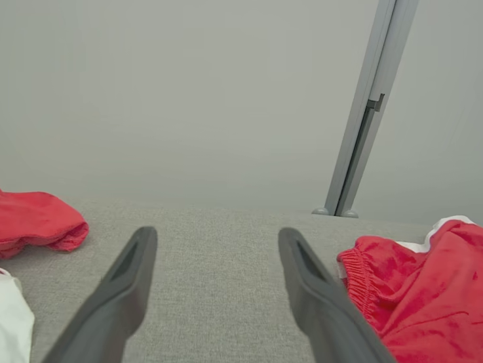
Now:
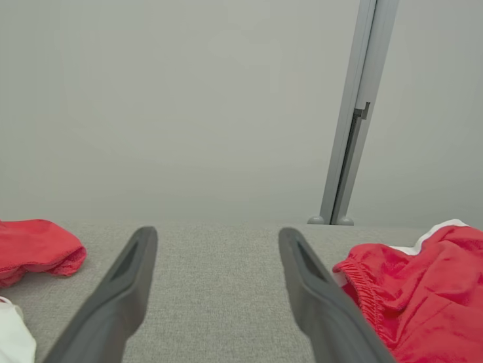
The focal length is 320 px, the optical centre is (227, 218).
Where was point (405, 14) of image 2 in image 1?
[427, 4]
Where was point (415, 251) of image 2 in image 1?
[421, 248]
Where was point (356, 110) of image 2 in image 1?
[370, 101]
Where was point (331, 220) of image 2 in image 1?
[337, 211]
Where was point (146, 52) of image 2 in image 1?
[158, 27]
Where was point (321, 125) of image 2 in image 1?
[333, 114]
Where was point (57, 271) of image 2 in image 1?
[58, 246]
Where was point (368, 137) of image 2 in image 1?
[380, 130]
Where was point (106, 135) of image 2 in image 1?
[112, 112]
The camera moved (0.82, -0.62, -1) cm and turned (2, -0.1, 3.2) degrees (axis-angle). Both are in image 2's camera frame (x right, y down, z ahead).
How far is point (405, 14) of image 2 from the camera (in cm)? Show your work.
In image 1: (427, 4)
Lens distortion: too large to triangulate
Depth ~ 56.9 cm
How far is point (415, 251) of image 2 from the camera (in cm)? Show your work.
In image 1: (421, 248)
Lens distortion: small
Corrected for the turn = (421, 248) rotated by (-2, 0.1, -3.2) degrees = (424, 248)
Disparity in x = 424 - 415 = 9 px, too small to triangulate
Depth ~ 37.4 cm
